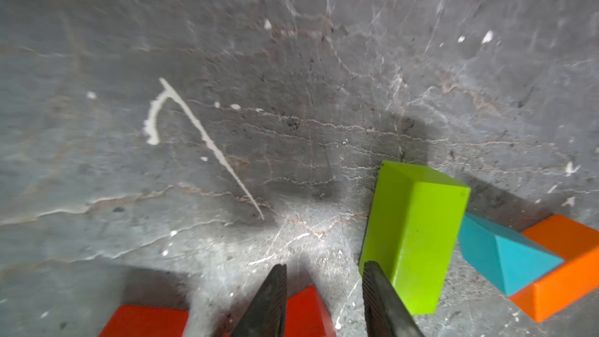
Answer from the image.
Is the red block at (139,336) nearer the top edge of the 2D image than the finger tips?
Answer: No.
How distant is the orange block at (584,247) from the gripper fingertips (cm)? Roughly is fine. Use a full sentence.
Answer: The distance separating the orange block at (584,247) from the fingertips is 15 cm.
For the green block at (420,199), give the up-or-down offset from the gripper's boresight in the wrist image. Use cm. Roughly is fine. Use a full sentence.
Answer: To line the gripper up with the green block at (420,199) in its own frame, it must move 3 cm up.
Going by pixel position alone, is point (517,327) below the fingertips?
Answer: Yes.
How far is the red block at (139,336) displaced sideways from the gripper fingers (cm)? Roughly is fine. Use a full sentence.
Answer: The side offset from the fingertips to the red block at (139,336) works out to 8 cm left.
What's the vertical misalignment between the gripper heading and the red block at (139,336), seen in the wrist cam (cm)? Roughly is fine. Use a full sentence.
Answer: In the end effector frame, the vertical misalignment between the approach axis and the red block at (139,336) is 2 cm down.
